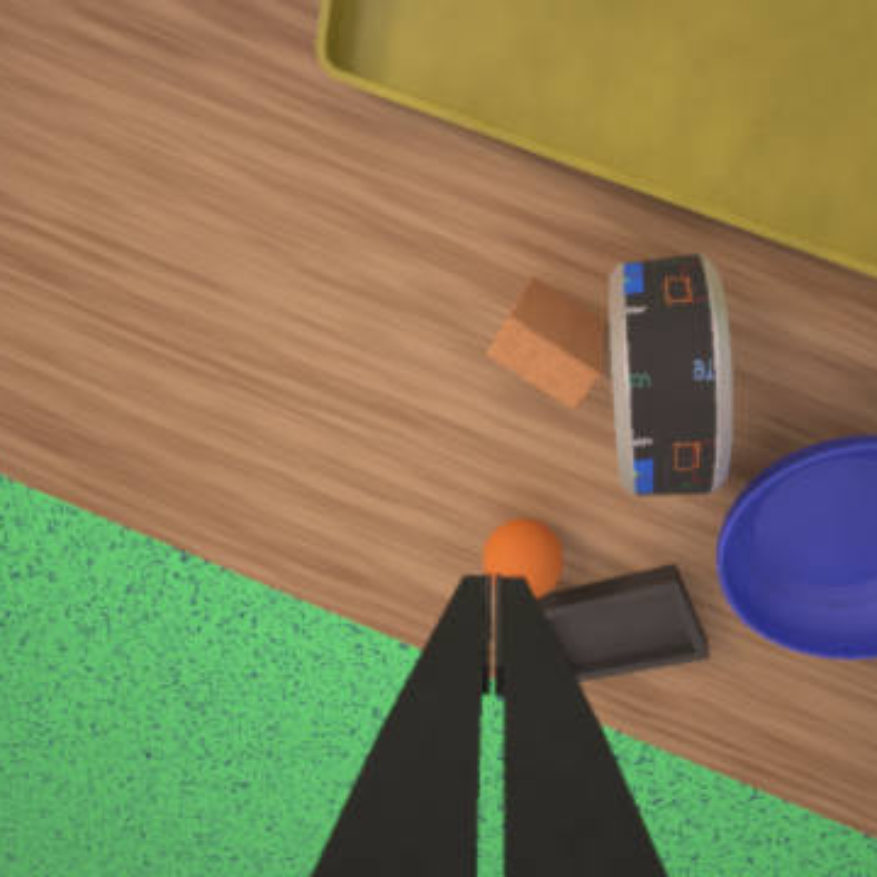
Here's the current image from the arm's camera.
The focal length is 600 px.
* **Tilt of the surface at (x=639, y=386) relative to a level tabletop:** 20°
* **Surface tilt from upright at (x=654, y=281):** 19°
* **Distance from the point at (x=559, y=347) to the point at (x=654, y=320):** 34 millimeters
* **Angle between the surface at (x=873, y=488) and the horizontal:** 0°
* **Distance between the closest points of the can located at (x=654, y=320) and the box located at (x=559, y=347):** 4 millimeters
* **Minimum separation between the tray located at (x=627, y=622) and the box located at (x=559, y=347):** 122 millimeters
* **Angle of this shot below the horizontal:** 58°
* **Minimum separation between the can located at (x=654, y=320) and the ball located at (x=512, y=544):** 62 millimeters
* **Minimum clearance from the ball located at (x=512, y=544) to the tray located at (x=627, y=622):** 20 millimeters
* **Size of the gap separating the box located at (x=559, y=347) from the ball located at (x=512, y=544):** 85 millimeters
